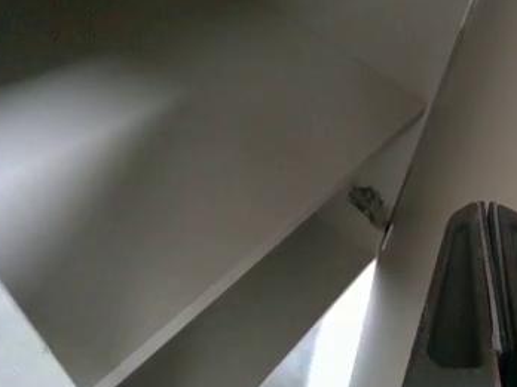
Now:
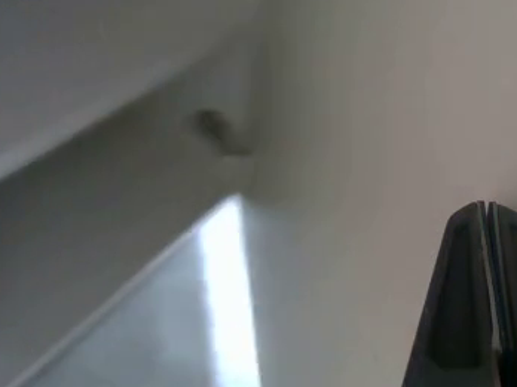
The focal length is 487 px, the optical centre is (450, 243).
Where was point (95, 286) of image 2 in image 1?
[266, 347]
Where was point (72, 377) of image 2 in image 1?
out of view
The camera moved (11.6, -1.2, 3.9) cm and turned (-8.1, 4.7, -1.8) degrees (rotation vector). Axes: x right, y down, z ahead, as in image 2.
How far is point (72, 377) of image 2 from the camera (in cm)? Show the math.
In image 1: out of view, so can't triangulate
Estimated depth ≈ 54.8 cm
